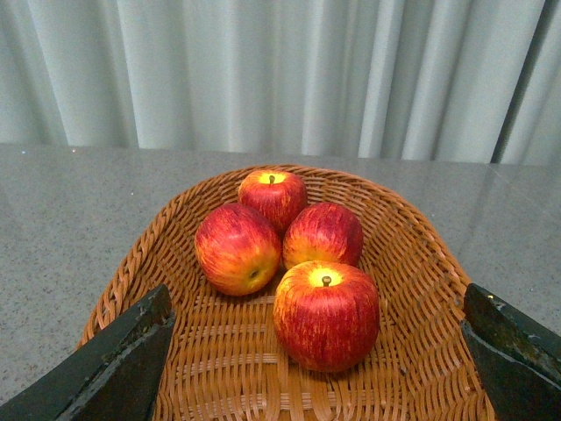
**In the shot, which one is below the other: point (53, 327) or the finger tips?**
point (53, 327)

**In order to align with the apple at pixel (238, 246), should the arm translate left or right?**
left

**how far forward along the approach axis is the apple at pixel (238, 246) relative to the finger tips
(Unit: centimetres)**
13.8

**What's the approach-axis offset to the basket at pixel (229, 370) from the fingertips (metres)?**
0.072

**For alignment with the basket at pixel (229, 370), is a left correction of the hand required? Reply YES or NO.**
YES

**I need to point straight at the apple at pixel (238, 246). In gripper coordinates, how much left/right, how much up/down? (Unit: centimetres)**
left 4.1; down 8.5

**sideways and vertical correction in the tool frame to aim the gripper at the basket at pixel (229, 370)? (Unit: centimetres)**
left 4.5; down 14.1

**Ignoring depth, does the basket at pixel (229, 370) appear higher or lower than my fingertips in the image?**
lower

